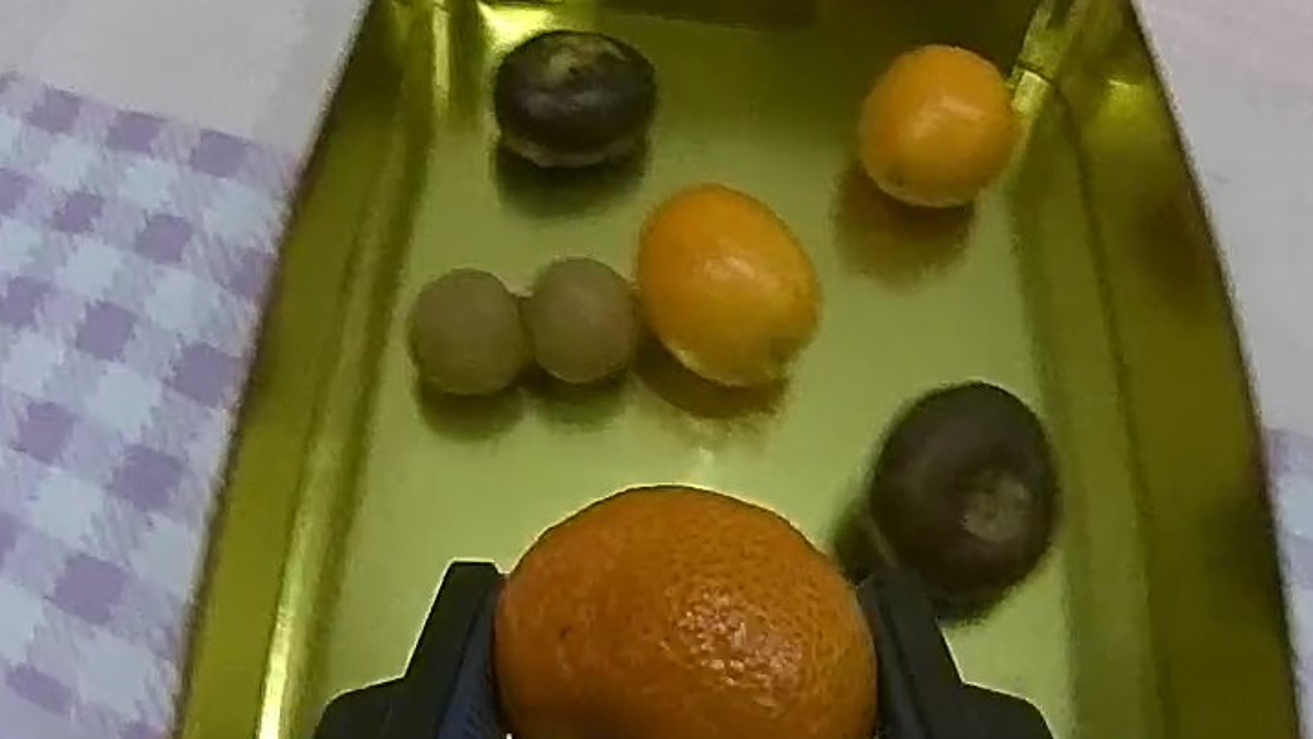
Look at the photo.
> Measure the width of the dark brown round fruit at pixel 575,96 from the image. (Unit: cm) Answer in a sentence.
The physical width of the dark brown round fruit at pixel 575,96 comes out to 3.7 cm.
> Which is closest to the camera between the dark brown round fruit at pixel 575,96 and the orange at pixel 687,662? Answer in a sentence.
Of the dark brown round fruit at pixel 575,96 and the orange at pixel 687,662, the lower depth value goes to the orange.
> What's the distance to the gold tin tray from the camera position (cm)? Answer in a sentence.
The gold tin tray lies at roughly 26.3 cm from the camera.
